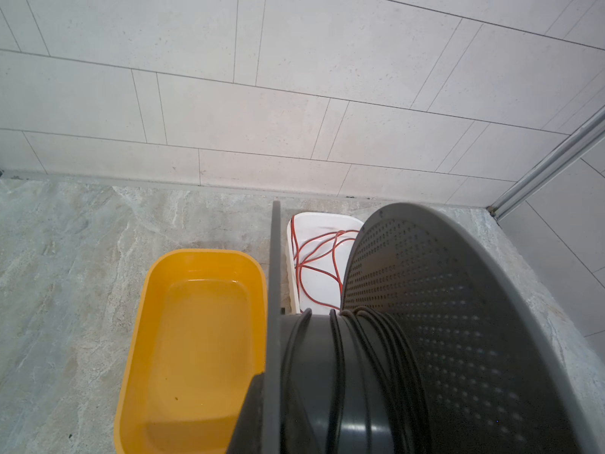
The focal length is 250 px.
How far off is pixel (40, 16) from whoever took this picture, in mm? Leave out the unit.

310

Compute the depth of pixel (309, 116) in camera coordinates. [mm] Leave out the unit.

496

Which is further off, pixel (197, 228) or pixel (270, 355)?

pixel (197, 228)

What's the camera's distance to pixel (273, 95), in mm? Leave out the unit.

455

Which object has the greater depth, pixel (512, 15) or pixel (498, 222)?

pixel (498, 222)

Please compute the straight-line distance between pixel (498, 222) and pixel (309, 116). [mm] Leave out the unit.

632

